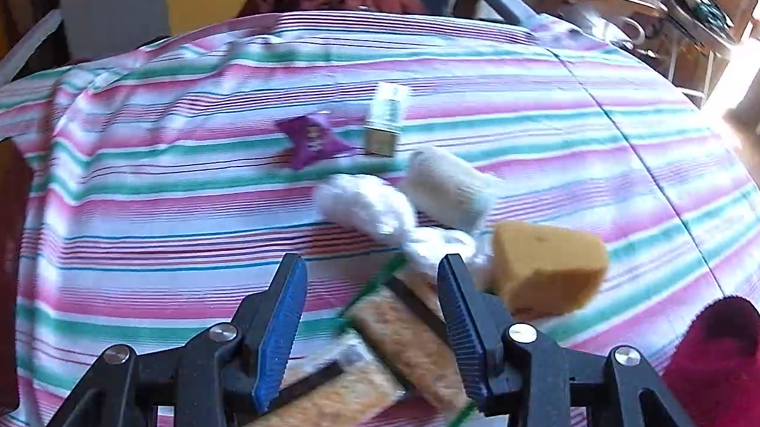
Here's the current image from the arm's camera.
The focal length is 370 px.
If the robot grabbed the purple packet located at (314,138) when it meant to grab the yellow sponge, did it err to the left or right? left
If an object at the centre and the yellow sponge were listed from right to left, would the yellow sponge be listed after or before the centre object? before
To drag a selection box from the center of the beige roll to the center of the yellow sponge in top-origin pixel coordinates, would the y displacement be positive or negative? positive
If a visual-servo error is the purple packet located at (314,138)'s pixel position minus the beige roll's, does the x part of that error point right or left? left
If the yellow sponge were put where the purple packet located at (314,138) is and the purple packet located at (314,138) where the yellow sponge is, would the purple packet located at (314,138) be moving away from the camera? no
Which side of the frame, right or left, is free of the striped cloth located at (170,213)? right
